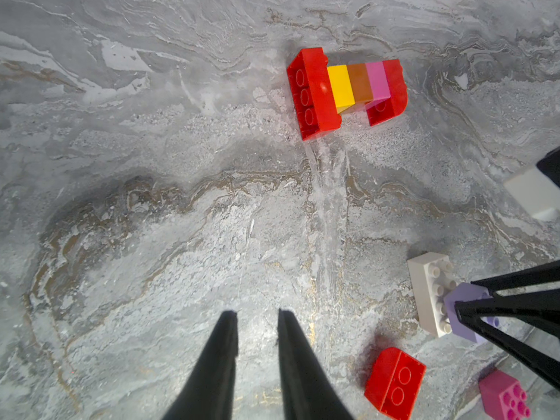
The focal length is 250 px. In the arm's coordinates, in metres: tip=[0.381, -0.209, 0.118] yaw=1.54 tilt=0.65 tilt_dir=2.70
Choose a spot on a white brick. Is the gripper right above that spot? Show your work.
White brick: pixel (428, 294)
Spot straight below the gripper: (219, 270)
Error right in the image ≈ 0.194 m
Error up in the image ≈ -0.029 m
Image right, in the arm's axes = (cos(yaw), sin(yaw)) = (cos(1.54), sin(1.54)) = (0.031, 1.000)
Image up, in the arm's axes = (-sin(yaw), cos(yaw)) = (-1.000, 0.031)
Move = error right × image right + error up × image up = 0.194 × (0.031, 1.000) + (-0.029) × (-1.000, 0.031) = (0.035, 0.193) m
New position = tip + move = (0.381, -0.209) + (0.035, 0.193) = (0.416, -0.016) m
Length of the move = √(0.035² + 0.193²) = 0.196 m
Lined up (within 0.02 m)? 0.196 ≥ 0.02, so no
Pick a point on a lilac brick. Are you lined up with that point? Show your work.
Lilac brick: pixel (452, 297)
Spot straight below the gripper: (219, 270)
Error right in the image ≈ 0.208 m
Error up in the image ≈ -0.030 m
Image right, in the arm's axes = (cos(yaw), sin(yaw)) = (cos(1.54), sin(1.54)) = (0.031, 1.000)
Image up, in the arm's axes = (-sin(yaw), cos(yaw)) = (-1.000, 0.031)
Move = error right × image right + error up × image up = 0.208 × (0.031, 1.000) + (-0.030) × (-1.000, 0.031) = (0.036, 0.207) m
New position = tip + move = (0.381, -0.209) + (0.036, 0.207) = (0.417, -0.002) m
Length of the move = √(0.036² + 0.207²) = 0.210 m
Lined up (within 0.02 m)? 0.210 ≥ 0.02, so no
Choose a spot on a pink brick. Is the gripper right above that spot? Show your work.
Pink brick: pixel (501, 395)
Spot straight below the gripper: (219, 270)
Error right in the image ≈ 0.277 m
Error up in the image ≈ -0.125 m
Image right, in the arm's axes = (cos(yaw), sin(yaw)) = (cos(1.54), sin(1.54)) = (0.031, 1.000)
Image up, in the arm's axes = (-sin(yaw), cos(yaw)) = (-1.000, 0.031)
Move = error right × image right + error up × image up = 0.277 × (0.031, 1.000) + (-0.125) × (-1.000, 0.031) = (0.134, 0.273) m
New position = tip + move = (0.381, -0.209) + (0.134, 0.273) = (0.515, 0.064) m
Length of the move = √(0.134² + 0.273²) = 0.304 m
Lined up (within 0.02 m)? 0.304 ≥ 0.02, so no
